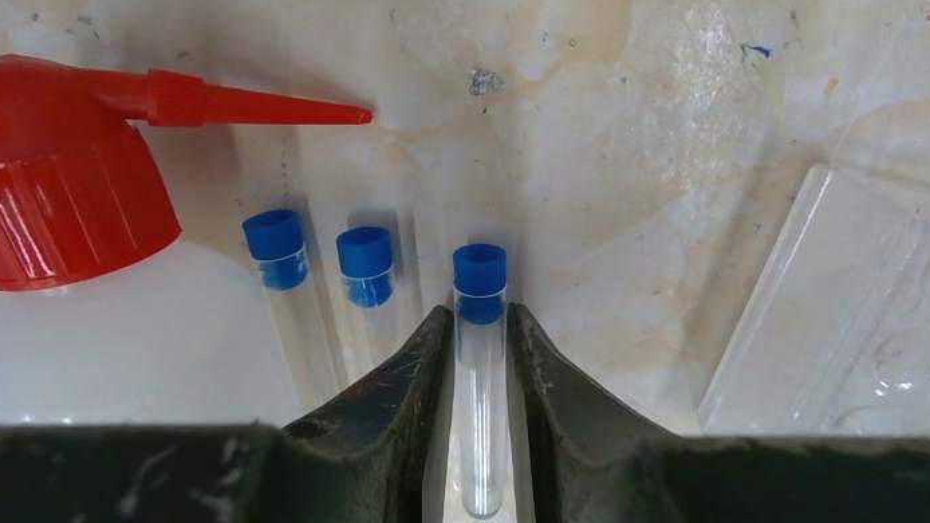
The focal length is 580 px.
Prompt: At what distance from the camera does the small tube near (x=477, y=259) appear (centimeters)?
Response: 13.5

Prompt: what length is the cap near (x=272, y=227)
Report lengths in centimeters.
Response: 1.9

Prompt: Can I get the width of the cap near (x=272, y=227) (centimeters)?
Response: 1.2

